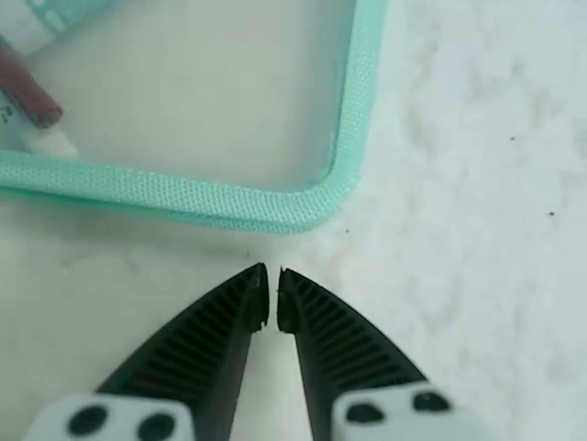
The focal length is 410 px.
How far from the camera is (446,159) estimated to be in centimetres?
17.7

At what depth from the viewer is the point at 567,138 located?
18.3 centimetres

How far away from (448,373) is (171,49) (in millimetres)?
171

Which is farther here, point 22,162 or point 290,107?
point 290,107

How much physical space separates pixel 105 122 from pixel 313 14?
0.095 m

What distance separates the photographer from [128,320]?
0.509 ft

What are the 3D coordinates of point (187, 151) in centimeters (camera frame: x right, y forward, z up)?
(-4.5, 16.2, 2.7)

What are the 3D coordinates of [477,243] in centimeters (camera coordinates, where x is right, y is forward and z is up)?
(7.3, 17.3, -1.0)

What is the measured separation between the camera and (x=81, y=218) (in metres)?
0.158

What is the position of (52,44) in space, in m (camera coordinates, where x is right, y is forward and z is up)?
(-0.099, 0.163, 0.070)

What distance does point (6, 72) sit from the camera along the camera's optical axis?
14.5cm

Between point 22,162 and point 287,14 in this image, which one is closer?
point 22,162

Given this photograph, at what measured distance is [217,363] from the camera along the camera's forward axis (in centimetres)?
9.4

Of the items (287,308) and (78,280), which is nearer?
(287,308)

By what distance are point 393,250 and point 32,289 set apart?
5.48 inches

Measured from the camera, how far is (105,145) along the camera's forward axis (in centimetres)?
16.1

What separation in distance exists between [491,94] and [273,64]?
9.6 cm

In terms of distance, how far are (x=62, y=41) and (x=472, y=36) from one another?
0.172m

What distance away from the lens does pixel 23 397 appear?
0.148 meters

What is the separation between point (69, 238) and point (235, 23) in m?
0.107

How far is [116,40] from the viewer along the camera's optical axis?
6.53 inches
